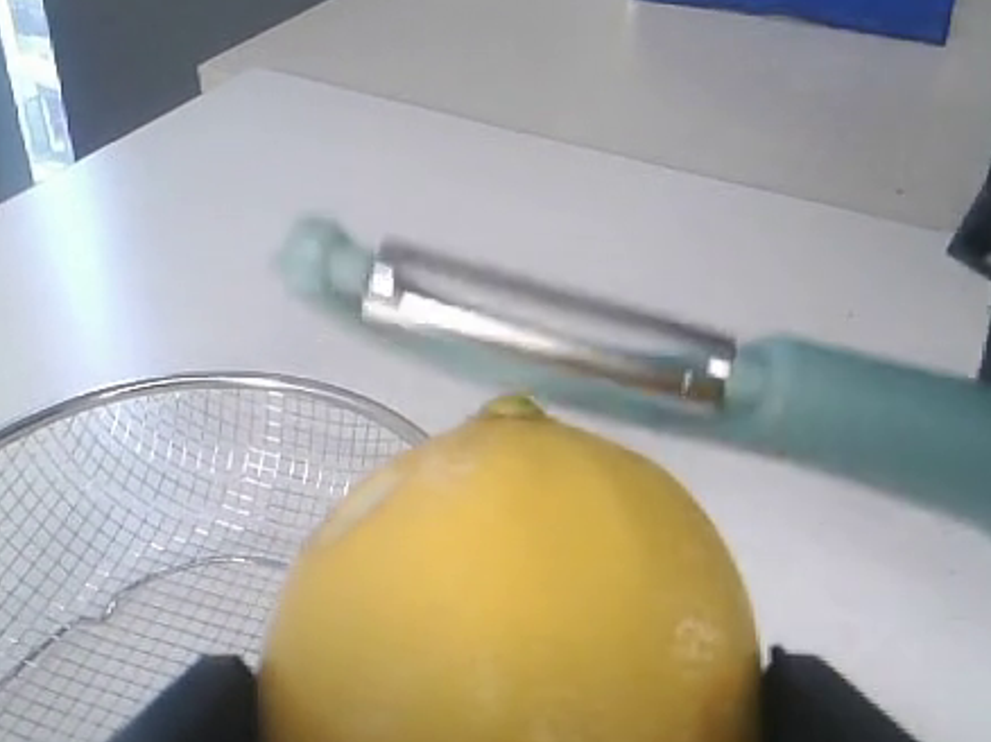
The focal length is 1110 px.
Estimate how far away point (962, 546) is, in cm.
46.6
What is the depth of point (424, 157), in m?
0.744
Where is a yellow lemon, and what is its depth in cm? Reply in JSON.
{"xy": [510, 715], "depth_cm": 9.7}
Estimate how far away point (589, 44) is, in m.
0.969
